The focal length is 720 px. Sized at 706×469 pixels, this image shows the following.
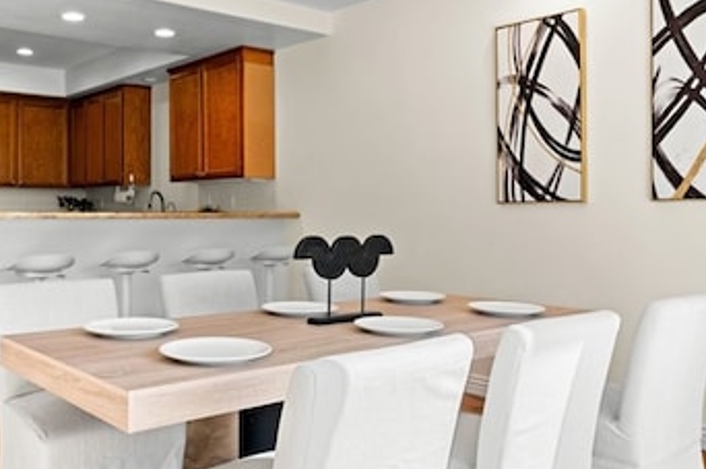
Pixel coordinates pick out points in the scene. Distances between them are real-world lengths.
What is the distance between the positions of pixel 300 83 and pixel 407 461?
4.29m

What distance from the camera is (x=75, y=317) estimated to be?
2.51m

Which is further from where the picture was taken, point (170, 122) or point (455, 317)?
point (170, 122)

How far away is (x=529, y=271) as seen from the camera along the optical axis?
4053mm

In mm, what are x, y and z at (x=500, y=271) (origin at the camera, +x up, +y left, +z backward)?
(-202, -811, -4187)

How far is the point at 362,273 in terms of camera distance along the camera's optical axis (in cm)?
233

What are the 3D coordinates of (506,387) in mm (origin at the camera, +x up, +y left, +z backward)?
(-312, -309, -1546)

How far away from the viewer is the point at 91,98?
7.10 m

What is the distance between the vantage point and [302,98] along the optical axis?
211 inches

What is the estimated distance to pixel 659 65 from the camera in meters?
3.50

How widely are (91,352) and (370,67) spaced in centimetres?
344

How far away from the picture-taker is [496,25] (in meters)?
4.12

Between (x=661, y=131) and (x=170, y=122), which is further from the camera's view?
(x=170, y=122)

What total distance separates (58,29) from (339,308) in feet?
11.3

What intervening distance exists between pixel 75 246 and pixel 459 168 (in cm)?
247

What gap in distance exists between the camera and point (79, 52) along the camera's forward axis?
6.53 m

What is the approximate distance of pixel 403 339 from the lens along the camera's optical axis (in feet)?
7.04

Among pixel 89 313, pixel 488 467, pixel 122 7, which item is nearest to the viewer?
pixel 488 467

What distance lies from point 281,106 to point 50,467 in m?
4.02

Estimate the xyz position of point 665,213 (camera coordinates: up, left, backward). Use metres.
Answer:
(0.10, -1.43, -3.54)

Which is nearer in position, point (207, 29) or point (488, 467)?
point (488, 467)

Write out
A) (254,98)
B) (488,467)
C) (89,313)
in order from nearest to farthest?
(488,467)
(89,313)
(254,98)

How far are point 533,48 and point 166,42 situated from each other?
2.73m
